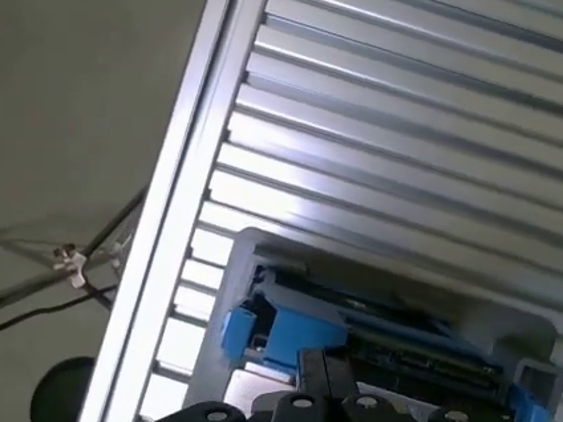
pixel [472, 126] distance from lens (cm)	34.5
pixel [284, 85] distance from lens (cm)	35.1
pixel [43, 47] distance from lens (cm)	119.0
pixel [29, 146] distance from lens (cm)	118.1
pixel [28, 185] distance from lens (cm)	117.8
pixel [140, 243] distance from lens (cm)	34.9
